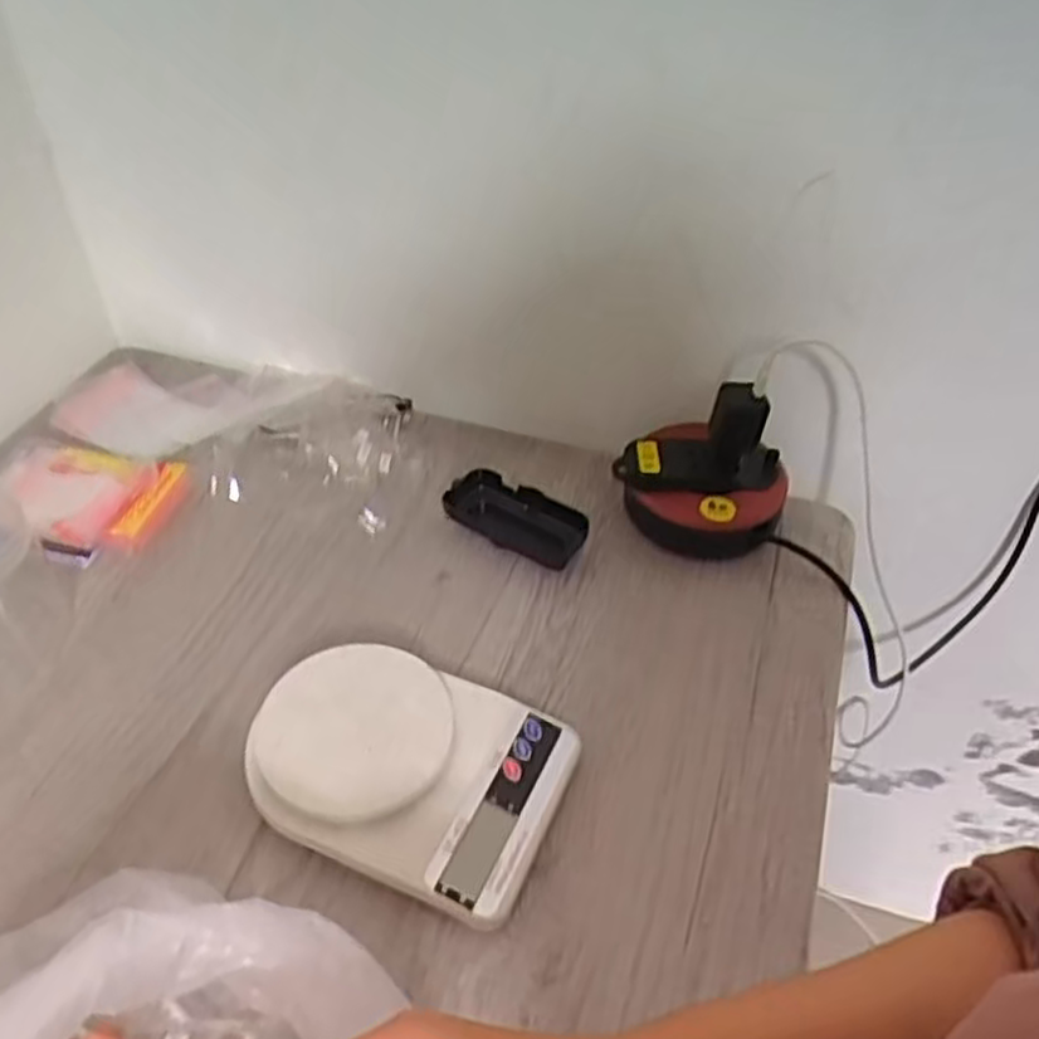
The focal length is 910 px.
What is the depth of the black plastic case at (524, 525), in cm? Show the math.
Edge pixels: (449, 487), (583, 546)
True span ≈ 10.9 cm
Span in the image = √((583 - 449)² + (546 - 487)²) = 146 px
Depth = focal length × true span / span in the image = 910 × 10.9 / 146 = 67.9 cm
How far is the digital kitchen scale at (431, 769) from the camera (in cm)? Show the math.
Edge pixels: (257, 709), (543, 842)
True span ≈ 18.0 cm
Span in the image = √((543 - 257)² + (842 - 709)²) = 315 px
Depth = focal length × true span / span in the image = 910 × 18.0 / 315 = 52.0 cm
